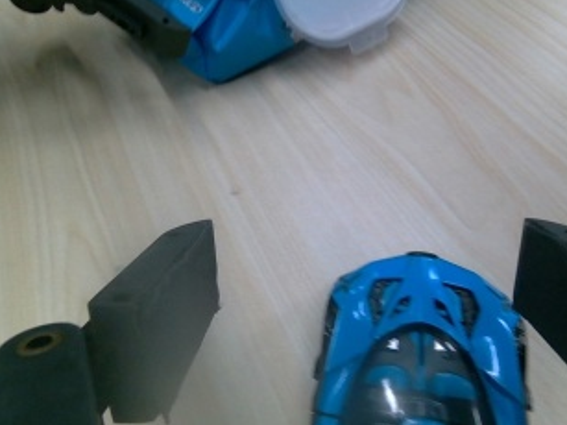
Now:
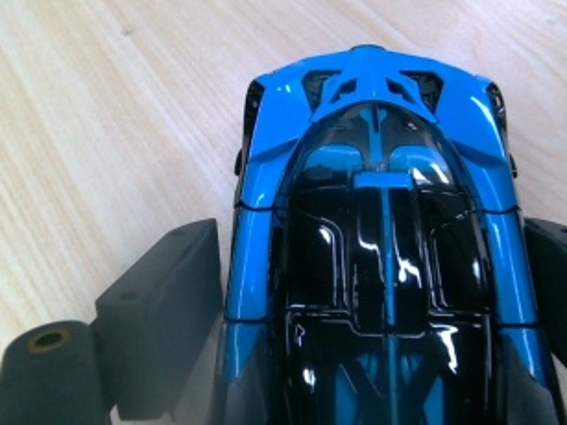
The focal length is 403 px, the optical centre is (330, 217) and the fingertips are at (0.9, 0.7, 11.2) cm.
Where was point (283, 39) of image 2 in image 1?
[356, 211]
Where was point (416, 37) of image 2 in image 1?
[467, 219]
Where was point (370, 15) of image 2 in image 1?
[429, 192]
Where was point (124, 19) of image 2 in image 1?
[232, 179]
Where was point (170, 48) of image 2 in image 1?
[266, 211]
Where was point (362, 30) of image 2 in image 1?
[422, 207]
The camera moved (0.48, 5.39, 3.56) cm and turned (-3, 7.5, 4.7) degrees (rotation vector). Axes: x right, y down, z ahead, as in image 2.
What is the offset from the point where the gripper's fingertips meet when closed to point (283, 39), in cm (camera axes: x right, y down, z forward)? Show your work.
Match in image 1: (356, 211)
Lens distortion: small
With the camera's turn undone = (356, 211) rotated by (3, -7.5, -4.7) degrees = (302, 190)
Disparity in y = 190 − 39 = 151 px
Pixels from centre = 190 − 217 = -27 px
Depth = (focal length × move down − pixels from centre × move ahead) / disparity = (403 × 5.39 − (-27) × 3.56) / 151 = (2172.17 − (-96.12)) / 151 = 2268.29 / 151 = 15.0 cm
Right of the camera = (x − centre x) × depth / focal length = (283 − 330) × 15.0 / 403 = -1.7 cm
Down from the camera = (y − centre y) × depth / focal length = (39 − 217) × 15.0 / 403 = -6.6 cm
From the fingertips = (right, down, depth) − fingertips = (-1.7, -6.6, 15.0) − (0.9, 0.7, 11.2) = (-2.6, -7.3, 3.8) cm
Between the fingers? no
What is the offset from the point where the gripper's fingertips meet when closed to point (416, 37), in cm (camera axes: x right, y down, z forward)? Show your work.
Match in image 1: (467, 219)
Lens distortion: small
With the camera's turn undone = (467, 219) rotated by (3, -7.5, -4.7) degrees = (409, 189)
Disparity in y = 189 − 37 = 152 px
Pixels from centre = 189 − 217 = -28 px
Depth = (focal length × move down − pixels from centre × move ahead) / disparity = (403 × 5.39 − (-28) × 3.56) / 152 = (2172.17 − (-99.68)) / 152 = 2271.85 / 152 = 14.9 cm
Right of the camera = (x − centre x) × depth / focal length = (416 − 330) × 14.9 / 403 = 3.2 cm
Down from the camera = (y − centre y) × depth / focal length = (37 − 217) × 14.9 / 403 = -6.7 cm
From the fingertips = (right, down, depth) − fingertips = (3.2, -6.7, 14.9) − (0.9, 0.7, 11.2) = (2.3, -7.4, 3.7) cm
Between the fingers? no
